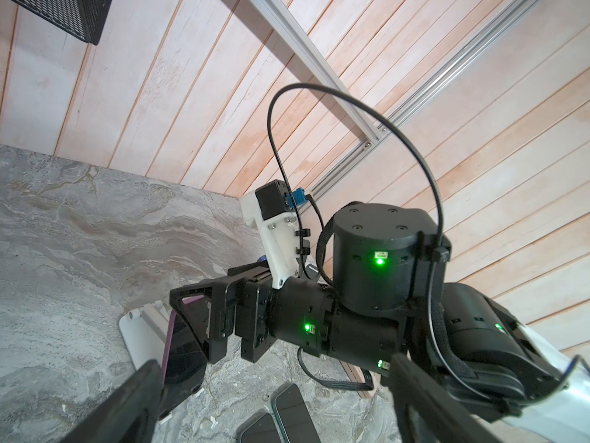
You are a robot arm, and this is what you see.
Who's closer to the camera, the spot at pixel (366,196) or the spot at pixel (138,243)? spot at pixel (138,243)
Who's closer to the camera, the spot at pixel (62,325) or the spot at pixel (348,180)? spot at pixel (62,325)
Who's closer to the camera, the spot at pixel (425,155) or the spot at pixel (75,115)? spot at pixel (75,115)
Distance from the spot at pixel (348,180) to the spot at pixel (425,155) in centimeters? Just the number. 23.4
How far does the spot at pixel (63,415) lie from the point of view of this shot in centimeters? Just the number. 23.1
